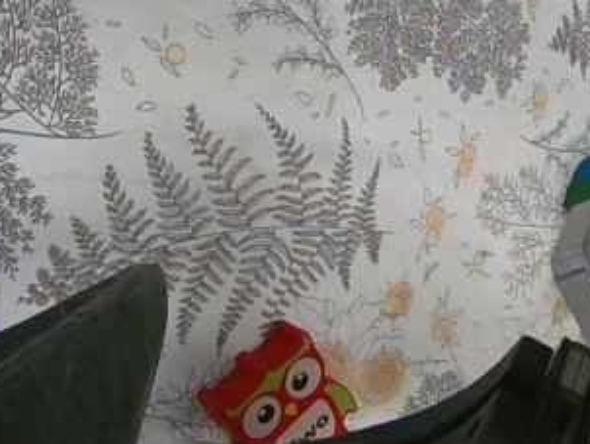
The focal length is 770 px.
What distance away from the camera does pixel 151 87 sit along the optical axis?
0.914 feet

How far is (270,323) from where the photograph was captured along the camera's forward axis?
1.082 feet

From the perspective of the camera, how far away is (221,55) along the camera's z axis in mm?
291

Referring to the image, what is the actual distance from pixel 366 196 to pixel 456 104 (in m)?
0.068

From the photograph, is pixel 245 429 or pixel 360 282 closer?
pixel 245 429

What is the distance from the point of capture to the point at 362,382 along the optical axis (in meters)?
0.367

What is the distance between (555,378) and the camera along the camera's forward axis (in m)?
0.206

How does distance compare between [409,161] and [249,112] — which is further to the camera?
[409,161]

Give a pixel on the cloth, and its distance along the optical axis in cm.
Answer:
[381,306], 36.5 cm

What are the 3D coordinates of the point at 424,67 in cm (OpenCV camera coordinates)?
(6.0, -7.1, 34.9)

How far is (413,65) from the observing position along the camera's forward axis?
345 millimetres

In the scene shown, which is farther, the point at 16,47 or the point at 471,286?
the point at 471,286

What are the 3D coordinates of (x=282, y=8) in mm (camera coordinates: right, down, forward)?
(-5, -84, 301)

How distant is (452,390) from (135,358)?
297 millimetres

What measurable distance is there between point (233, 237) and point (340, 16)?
101 millimetres

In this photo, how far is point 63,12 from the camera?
256 millimetres

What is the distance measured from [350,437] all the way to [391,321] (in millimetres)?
121

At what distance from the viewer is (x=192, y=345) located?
31.0 cm
